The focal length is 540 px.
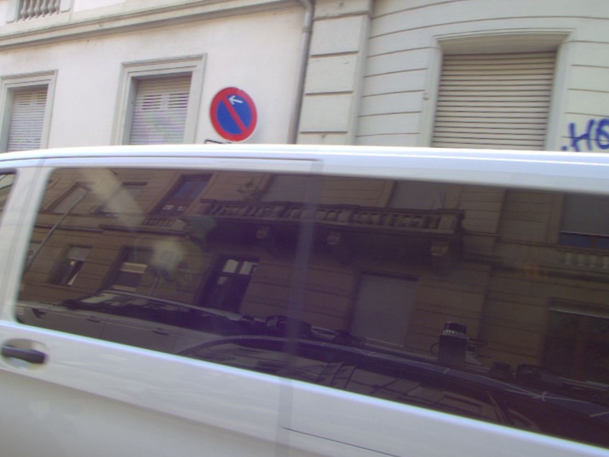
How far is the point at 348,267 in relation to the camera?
1.38 m

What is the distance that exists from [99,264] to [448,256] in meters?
0.96

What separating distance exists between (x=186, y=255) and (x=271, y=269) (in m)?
0.26

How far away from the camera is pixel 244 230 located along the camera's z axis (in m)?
1.51

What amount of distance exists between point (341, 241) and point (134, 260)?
66 centimetres

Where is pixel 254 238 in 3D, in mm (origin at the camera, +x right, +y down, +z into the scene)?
(-159, 32, 1698)

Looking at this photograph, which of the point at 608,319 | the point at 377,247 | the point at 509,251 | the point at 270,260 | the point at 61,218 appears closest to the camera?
the point at 608,319

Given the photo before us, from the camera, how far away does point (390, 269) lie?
132 centimetres

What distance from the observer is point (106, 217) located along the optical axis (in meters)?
1.73

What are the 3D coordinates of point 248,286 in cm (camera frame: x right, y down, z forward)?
(-17, 16, 156)

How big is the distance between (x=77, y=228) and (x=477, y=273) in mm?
1379

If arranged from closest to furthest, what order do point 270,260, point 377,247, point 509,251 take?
point 509,251, point 270,260, point 377,247

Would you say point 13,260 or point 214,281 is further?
point 13,260

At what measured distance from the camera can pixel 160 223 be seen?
1.59 m

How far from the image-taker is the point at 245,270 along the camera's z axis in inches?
58.1

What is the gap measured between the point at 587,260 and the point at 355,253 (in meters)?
0.50

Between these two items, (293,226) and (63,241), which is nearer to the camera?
(293,226)

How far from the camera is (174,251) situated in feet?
5.32

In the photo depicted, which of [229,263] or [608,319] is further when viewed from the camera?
[229,263]

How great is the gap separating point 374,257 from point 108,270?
796 millimetres

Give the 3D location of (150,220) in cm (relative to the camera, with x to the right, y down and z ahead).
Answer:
(-49, -2, 166)

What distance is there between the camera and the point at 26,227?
6.32 ft

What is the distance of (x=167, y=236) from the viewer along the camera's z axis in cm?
164
